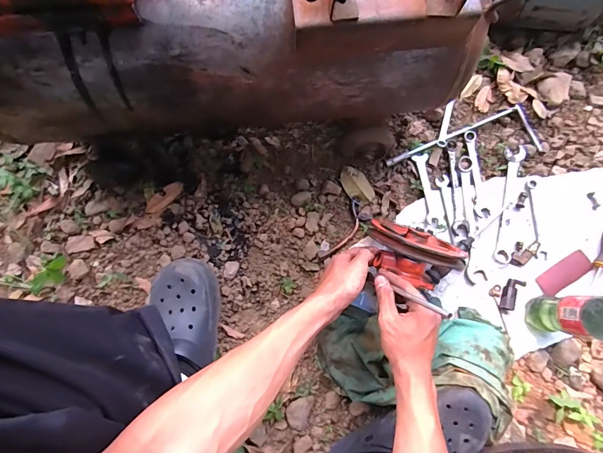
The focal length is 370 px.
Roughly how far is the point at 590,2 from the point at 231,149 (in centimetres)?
67.4

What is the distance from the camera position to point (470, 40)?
45.6 centimetres

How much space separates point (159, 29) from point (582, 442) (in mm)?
849

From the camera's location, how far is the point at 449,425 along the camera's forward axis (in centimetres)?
52.3

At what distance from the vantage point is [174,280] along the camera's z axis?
0.567 metres

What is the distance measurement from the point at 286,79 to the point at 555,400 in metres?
0.656

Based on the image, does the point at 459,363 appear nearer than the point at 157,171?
Yes

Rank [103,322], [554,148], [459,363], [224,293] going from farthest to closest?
[554,148] → [224,293] → [459,363] → [103,322]

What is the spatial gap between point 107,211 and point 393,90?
0.514 metres

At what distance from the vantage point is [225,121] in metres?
0.524

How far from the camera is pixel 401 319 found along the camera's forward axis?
446mm

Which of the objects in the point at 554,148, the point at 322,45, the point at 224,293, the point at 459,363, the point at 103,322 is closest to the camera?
the point at 103,322

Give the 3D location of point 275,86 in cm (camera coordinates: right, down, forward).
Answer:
(-3.3, -17.7, 46.6)

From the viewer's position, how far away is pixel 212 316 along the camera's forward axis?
0.579 metres

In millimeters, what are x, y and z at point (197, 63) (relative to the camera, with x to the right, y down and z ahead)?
(-123, -193, 434)

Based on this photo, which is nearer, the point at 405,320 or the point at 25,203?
the point at 405,320

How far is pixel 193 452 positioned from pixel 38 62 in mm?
442

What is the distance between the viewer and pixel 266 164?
0.678 metres

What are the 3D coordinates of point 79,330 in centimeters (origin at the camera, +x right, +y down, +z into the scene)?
(-20.9, 9.7, 34.6)

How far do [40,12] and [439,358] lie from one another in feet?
2.190

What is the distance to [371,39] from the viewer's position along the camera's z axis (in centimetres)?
42.6

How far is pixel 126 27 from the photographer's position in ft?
1.339

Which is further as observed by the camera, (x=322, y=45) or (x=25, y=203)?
(x=25, y=203)
